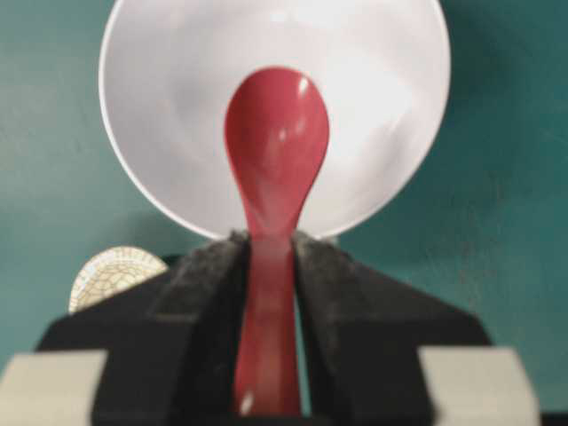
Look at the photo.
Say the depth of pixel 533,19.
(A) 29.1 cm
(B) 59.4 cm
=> (A) 29.1 cm
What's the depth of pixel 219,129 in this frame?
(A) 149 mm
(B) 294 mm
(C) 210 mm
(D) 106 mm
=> (B) 294 mm
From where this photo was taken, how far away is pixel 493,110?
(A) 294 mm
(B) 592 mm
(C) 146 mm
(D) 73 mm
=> (A) 294 mm
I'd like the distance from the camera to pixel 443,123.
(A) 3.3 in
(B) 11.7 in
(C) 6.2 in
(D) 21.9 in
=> (B) 11.7 in
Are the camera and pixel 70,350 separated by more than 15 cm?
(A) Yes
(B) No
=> (B) No
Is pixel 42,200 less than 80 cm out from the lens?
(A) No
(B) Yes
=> (B) Yes
